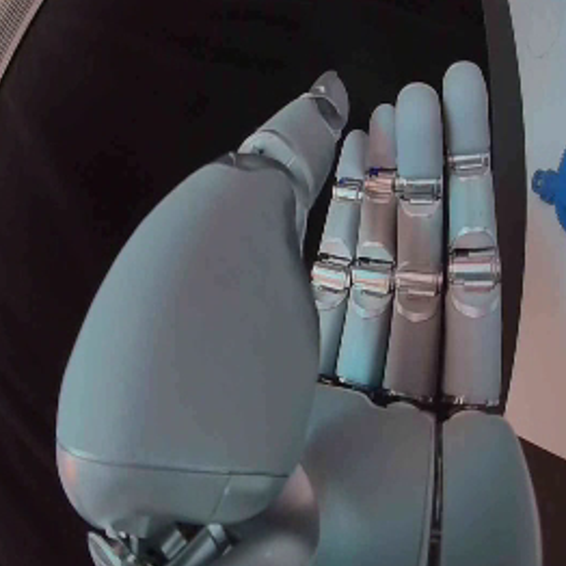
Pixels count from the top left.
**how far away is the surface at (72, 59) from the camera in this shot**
697 millimetres

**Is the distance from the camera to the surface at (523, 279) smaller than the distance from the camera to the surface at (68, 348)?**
Yes

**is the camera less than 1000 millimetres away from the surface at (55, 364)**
Yes

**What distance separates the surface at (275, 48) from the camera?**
634 millimetres

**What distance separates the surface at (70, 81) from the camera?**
693 millimetres

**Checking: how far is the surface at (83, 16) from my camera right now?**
703 millimetres

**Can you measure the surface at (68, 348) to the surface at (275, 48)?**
822 millimetres

